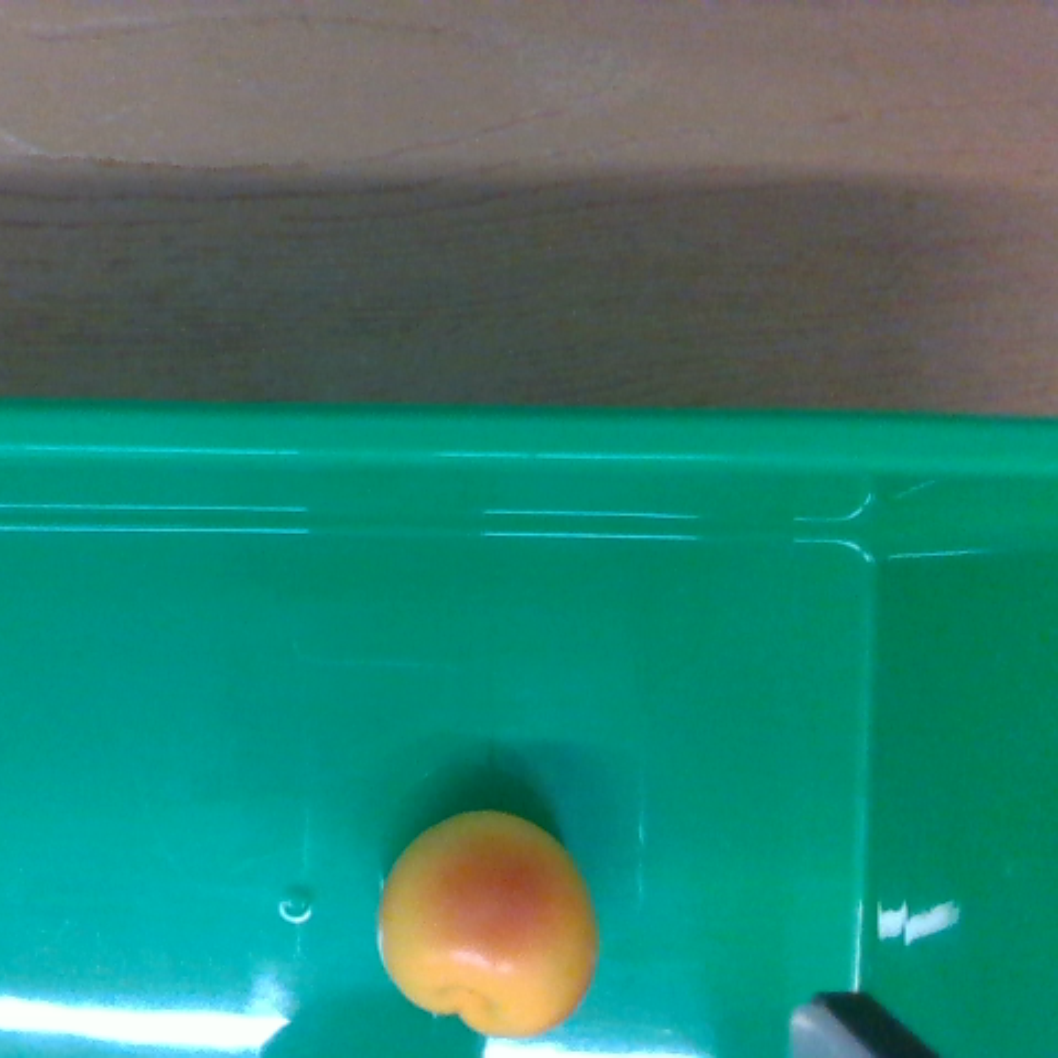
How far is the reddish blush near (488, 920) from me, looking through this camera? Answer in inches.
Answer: 14.3 in.
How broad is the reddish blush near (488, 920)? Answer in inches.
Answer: 1.2 in
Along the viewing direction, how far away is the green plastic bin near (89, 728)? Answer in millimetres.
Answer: 413 mm.
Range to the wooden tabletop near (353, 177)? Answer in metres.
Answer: Its depth is about 0.403 m.
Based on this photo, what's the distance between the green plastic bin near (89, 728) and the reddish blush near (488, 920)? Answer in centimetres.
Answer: ~13.5 cm
